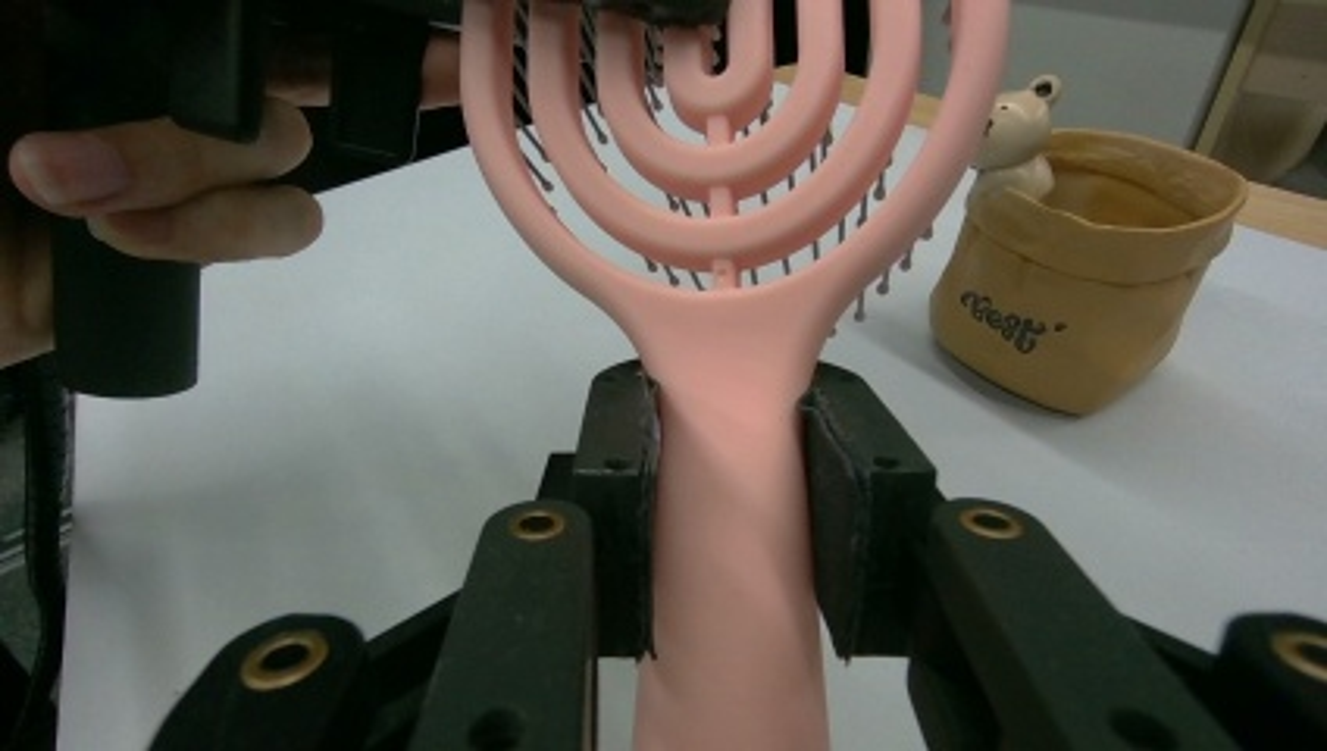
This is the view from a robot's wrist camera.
What distance separates the bear-topped pouch at (x=1071, y=276) from the camera? Report lengths in millimetres. Answer in JSON.
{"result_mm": 214}
For a two-finger grasp, how wide is the bear-topped pouch at (x=1071, y=276)? Report lengths in millimetres. Answer in JSON.
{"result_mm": 77}
